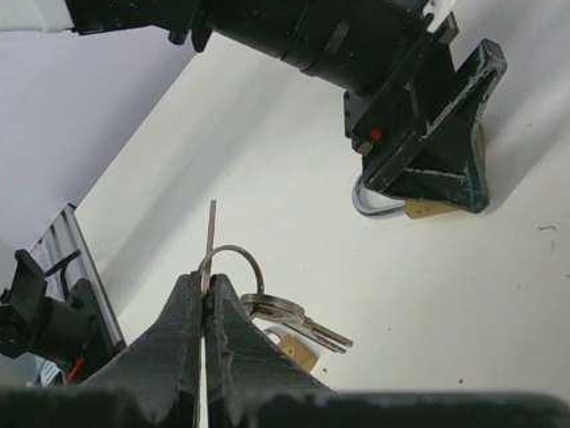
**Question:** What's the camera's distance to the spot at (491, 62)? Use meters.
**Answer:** About 0.289 meters

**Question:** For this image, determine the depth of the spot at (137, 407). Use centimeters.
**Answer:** About 4.0 centimeters

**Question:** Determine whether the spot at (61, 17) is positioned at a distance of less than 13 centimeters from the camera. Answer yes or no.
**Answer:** No

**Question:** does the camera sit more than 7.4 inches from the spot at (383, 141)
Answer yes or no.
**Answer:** Yes

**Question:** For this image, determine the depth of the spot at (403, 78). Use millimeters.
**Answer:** About 327 millimeters

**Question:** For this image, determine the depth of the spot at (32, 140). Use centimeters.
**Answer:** About 80.1 centimeters

